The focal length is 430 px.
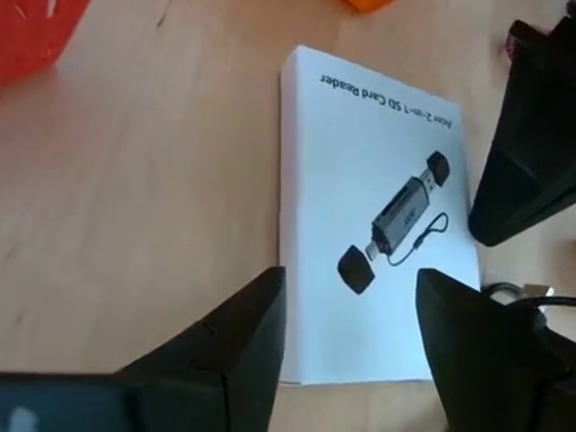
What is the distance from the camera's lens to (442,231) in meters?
0.173

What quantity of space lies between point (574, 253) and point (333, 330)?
6.97 inches

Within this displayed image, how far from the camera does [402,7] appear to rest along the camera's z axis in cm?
21.6

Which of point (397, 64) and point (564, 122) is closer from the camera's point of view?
point (564, 122)

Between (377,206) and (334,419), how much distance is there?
0.243ft

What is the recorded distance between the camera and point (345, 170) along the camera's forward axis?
0.504 ft

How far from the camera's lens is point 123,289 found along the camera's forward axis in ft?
0.393

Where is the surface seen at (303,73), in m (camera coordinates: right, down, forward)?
(0.006, -0.052, 0.156)

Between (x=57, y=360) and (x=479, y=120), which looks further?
(x=479, y=120)

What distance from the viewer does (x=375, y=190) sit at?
0.159 metres

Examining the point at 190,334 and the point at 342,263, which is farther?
the point at 342,263

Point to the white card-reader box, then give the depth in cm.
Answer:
(375, 214), 15.6 cm

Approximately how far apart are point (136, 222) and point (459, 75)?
0.184 metres

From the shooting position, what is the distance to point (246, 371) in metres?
0.070

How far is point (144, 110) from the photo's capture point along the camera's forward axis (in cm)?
13.6

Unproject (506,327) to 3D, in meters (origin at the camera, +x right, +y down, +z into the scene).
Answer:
(0.036, 0.018, 0.070)

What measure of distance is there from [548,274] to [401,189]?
0.112 meters

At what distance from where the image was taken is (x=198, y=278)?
0.429ft
